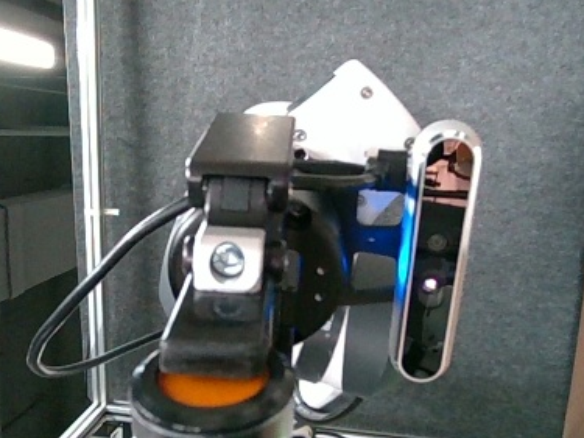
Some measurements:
nearer to lens (the spot at pixel [116, 384] / the spot at pixel [323, 270]): spot at pixel [323, 270]
the spot at pixel [519, 356] z distance from camera (mm): 1434
estimated 3D distance, the spot at pixel [360, 155] to the spot at pixel [323, 270] (mm): 102
the spot at pixel [433, 203] distance to camera (mm): 221
the spot at pixel [505, 220] depth (mm): 1410
